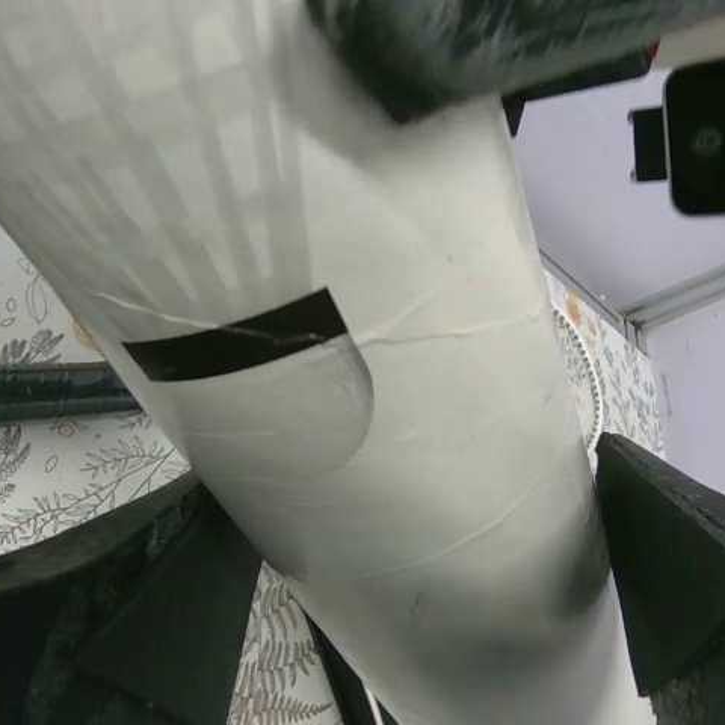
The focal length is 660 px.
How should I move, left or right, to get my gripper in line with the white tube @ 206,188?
left
